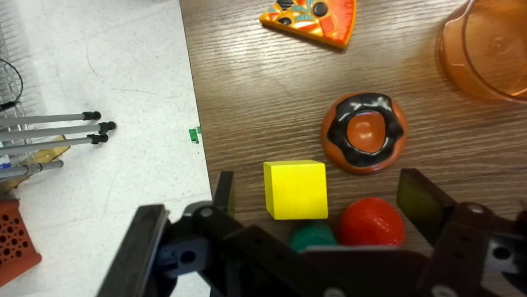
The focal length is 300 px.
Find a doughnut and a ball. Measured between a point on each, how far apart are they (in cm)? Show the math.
Doughnut: pixel (395, 123), depth ≈ 20.8 cm
Ball: pixel (372, 223), depth ≈ 20.5 cm
Difference across the image ≈ 7.0 cm
Depth difference = 20.8 - 20.5 = 0.3 cm
Straight-line distance = √(difference across the image² + depth difference²) = √(7.0² + 0.3²) = 7.0 cm
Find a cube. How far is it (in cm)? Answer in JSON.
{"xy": [298, 194], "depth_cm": 21.8}
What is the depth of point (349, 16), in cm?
21.9
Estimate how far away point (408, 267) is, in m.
0.088
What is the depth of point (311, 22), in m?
0.221
